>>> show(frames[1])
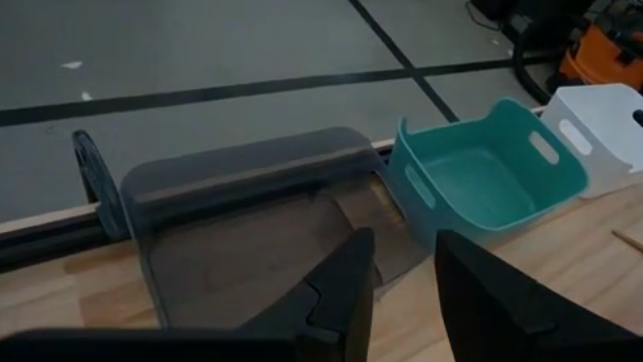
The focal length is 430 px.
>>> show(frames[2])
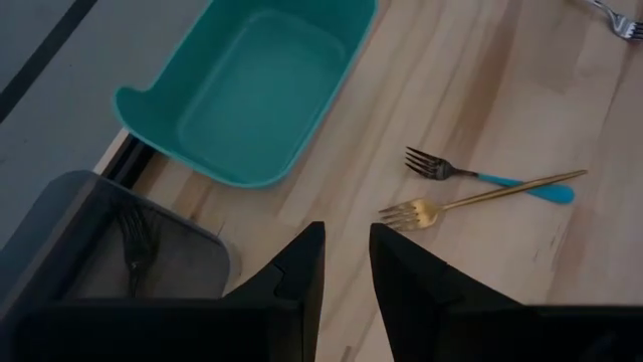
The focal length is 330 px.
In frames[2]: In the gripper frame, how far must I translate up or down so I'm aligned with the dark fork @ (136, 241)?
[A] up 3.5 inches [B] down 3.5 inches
B
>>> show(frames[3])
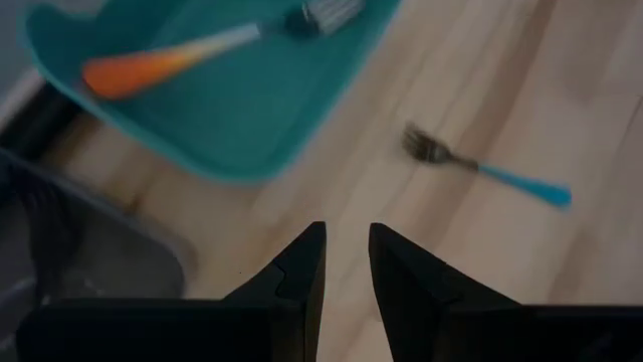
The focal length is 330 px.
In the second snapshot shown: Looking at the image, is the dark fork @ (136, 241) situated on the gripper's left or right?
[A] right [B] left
B
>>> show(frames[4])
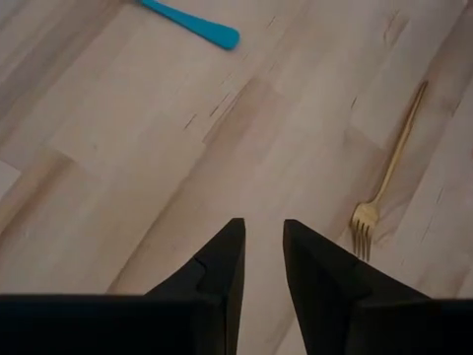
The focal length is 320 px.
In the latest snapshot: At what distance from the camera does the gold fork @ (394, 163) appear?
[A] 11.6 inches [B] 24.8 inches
A
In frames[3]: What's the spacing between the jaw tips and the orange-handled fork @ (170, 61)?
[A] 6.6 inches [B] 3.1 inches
A
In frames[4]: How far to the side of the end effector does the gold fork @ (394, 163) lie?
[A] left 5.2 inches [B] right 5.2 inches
B
